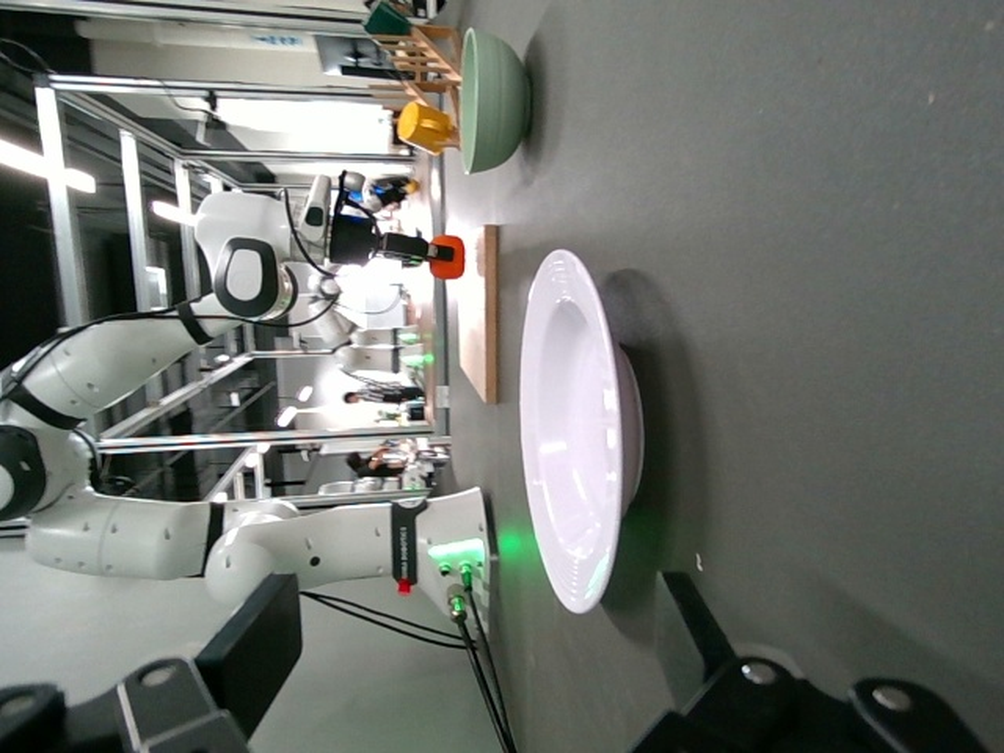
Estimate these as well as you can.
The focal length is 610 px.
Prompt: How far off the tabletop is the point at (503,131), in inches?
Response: 1.1

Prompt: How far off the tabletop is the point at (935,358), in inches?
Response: 0.0

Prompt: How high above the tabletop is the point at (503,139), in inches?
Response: 1.0

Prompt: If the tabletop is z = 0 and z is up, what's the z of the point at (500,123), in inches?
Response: 1.3

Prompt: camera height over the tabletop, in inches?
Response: 5.3

